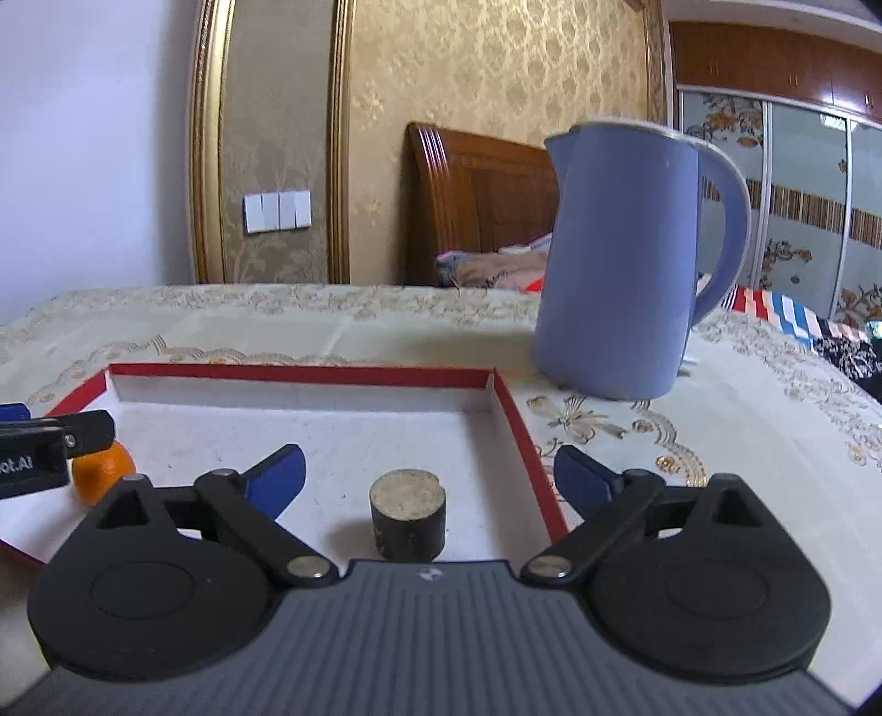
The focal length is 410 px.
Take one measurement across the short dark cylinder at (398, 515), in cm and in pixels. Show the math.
Physical size ≈ 3.2 cm
Endpoints: (371, 515), (446, 515)
Apparent size = 446 - 371 = 75 px
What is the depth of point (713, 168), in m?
0.277
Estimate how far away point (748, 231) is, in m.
0.287
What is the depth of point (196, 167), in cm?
74.0
